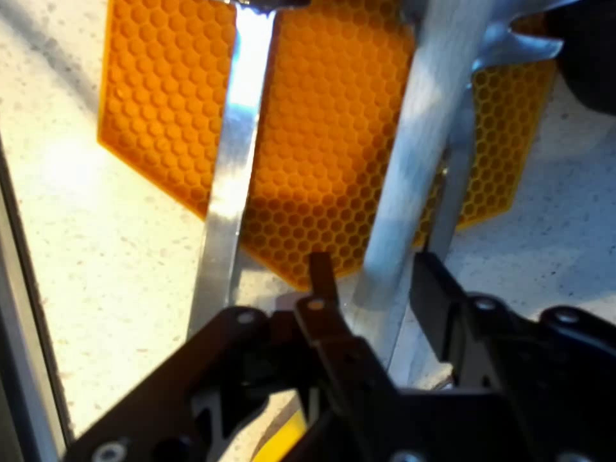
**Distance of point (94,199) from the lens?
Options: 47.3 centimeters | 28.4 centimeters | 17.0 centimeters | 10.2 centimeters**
17.0 centimeters

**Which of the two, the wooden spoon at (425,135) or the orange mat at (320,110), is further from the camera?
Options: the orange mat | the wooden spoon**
the orange mat

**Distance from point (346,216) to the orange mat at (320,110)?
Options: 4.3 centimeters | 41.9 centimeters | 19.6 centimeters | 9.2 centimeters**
4.3 centimeters

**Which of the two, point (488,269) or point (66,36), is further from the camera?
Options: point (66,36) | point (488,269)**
point (488,269)

